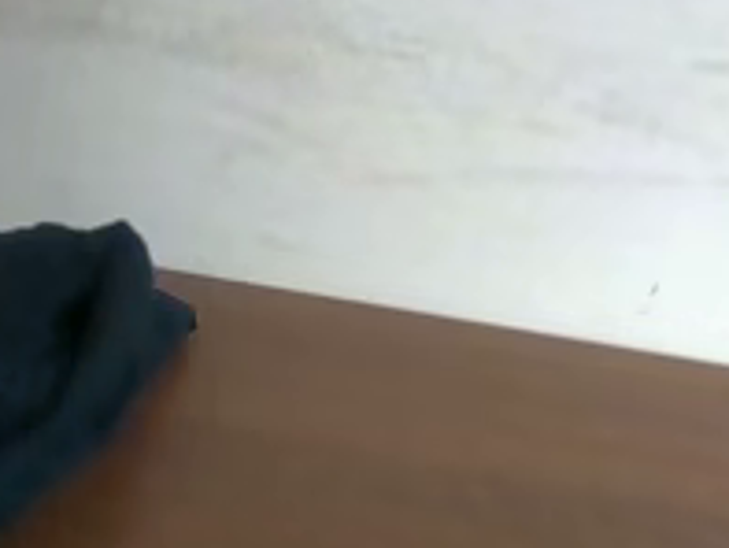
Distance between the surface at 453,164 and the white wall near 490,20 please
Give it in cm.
~7.0 centimeters
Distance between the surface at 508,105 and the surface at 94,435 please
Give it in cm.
~26.6 centimeters
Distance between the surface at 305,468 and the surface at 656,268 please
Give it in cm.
~23.6 centimeters
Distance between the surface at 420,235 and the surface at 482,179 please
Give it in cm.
~4.1 centimeters
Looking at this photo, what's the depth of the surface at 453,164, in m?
Looks like 0.607 meters.
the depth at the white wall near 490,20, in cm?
I'd estimate 58.0 centimeters.
